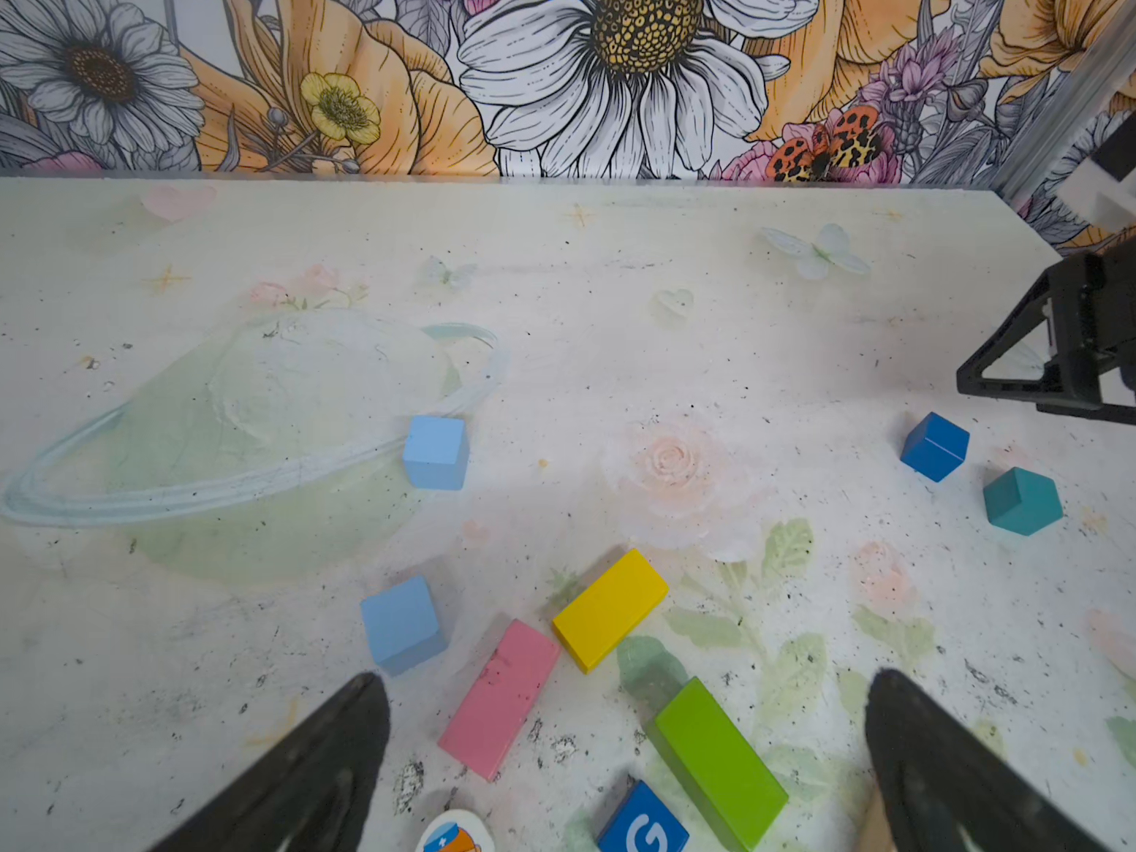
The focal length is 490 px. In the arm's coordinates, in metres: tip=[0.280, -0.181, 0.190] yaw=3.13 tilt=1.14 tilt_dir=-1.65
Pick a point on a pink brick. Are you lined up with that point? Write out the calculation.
Pink brick: pixel (494, 710)
Where the gripper would land if it went straight down: (565, 785)
Offset right in the image ≈ -0.036 m
Offset up in the image ≈ 0.027 m
Image right, in the arm's axes = (cos(yaw), sin(yaw)) = (cos(3.13), sin(3.13)) = (-1.000, 0.012)
Image up, in the arm's axes = (-sin(yaw), cos(yaw)) = (-0.012, -1.000)
Move = offset right · image right + offset up · image up = -0.036 · (-1.000, 0.012) + 0.027 · (-0.012, -1.000) = (0.036, -0.027) m
Target = tip + move = (0.280, -0.181) + (0.036, -0.027) = (0.316, -0.208) m
Length of the move = √(0.036² + (-0.027)²) = 0.045 m
Lined up (within 0.02 m)? 0.045 ≥ 0.02, so no
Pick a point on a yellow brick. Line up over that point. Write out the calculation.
Yellow brick: pixel (620, 598)
Where the gripper would land if it went straight down: (565, 785)
Offset right in the image ≈ 0.023 m
Offset up in the image ≈ 0.078 m
Image right, in the arm's axes = (cos(yaw), sin(yaw)) = (cos(3.13), sin(3.13)) = (-1.000, 0.012)
Image up, in the arm's axes = (-sin(yaw), cos(yaw)) = (-0.012, -1.000)
Move = offset right · image right + offset up · image up = 0.023 · (-1.000, 0.012) + 0.078 · (-0.012, -1.000) = (-0.024, -0.078) m
Target = tip + move = (0.280, -0.181) + (-0.024, -0.078) = (0.256, -0.259) m
Length of the move = √((-0.024)² + (-0.078)²) = 0.082 m
Lined up before the move (within 0.02 m)? 0.082 ≥ 0.02, so no
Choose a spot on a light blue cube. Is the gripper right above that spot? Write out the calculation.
Light blue cube: pixel (401, 628)
Where the gripper would land if it went straight down: (565, 785)
Offset right in the image ≈ -0.083 m
Offset up in the image ≈ 0.054 m
Image right, in the arm's axes = (cos(yaw), sin(yaw)) = (cos(3.13), sin(3.13)) = (-1.000, 0.012)
Image up, in the arm's axes = (-sin(yaw), cos(yaw)) = (-0.012, -1.000)
Move = offset right · image right + offset up · image up = -0.083 · (-1.000, 0.012) + 0.054 · (-0.012, -1.000) = (0.082, -0.055) m
Target = tip + move = (0.280, -0.181) + (0.082, -0.055) = (0.362, -0.236) m
Length of the move = √(0.082² + (-0.055)²) = 0.099 m
Lined up (within 0.02 m)? 0.099 ≥ 0.02, so no
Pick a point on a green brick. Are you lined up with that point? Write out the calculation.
Green brick: pixel (728, 780)
Where the gripper would land if it went straight down: (565, 785)
Offset right in the image ≈ 0.070 m
Offset up in the image ≈ 0.000 m
Image right, in the arm's axes = (cos(yaw), sin(yaw)) = (cos(3.13), sin(3.13)) = (-1.000, 0.012)
Image up, in the arm's axes = (-sin(yaw), cos(yaw)) = (-0.012, -1.000)
Move = offset right · image right + offset up · image up = 0.070 · (-1.000, 0.012) + 0.000 · (-0.012, -1.000) = (-0.070, 0.001) m
Target = tip + move = (0.280, -0.181) + (-0.070, 0.001) = (0.210, -0.180) m
Length of the move = √((-0.070)² + 0.001²) = 0.070 m
Lined up (within 0.02 m)? 0.070 ≥ 0.02, so no
